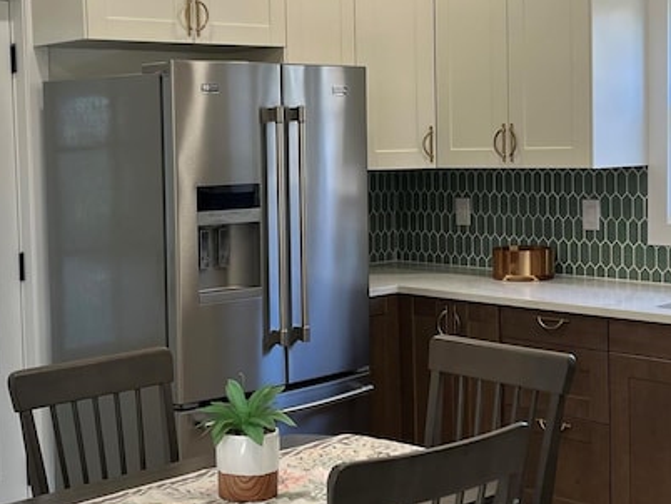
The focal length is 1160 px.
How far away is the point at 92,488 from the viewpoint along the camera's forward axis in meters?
2.48

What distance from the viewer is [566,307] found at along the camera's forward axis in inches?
161

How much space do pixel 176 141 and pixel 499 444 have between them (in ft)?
6.83

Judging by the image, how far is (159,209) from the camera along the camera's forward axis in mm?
3807

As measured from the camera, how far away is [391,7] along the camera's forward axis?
188 inches

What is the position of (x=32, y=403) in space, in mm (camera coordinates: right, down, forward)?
(-693, 345, 2645)

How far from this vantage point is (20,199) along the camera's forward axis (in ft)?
13.9

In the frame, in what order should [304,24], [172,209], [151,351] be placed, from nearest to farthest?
1. [151,351]
2. [172,209]
3. [304,24]

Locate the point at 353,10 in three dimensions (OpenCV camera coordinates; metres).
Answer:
(0.07, -0.99, 4.73)

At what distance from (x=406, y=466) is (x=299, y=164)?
239cm

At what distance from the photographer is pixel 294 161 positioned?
4085mm

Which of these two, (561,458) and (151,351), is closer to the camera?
(151,351)

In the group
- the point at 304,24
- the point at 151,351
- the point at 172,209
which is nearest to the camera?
the point at 151,351

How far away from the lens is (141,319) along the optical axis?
391 cm

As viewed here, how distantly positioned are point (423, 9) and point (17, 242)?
188 cm

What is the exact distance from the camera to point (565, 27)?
4327 mm

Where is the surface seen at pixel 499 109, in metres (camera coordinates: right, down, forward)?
(0.65, -0.56, 4.58)

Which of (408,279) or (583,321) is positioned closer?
(583,321)

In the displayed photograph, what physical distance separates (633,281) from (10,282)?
2383 mm

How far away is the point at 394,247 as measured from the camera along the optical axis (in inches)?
218

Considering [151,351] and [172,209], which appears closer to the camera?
[151,351]

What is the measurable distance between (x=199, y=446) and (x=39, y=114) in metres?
1.35

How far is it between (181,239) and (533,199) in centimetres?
179
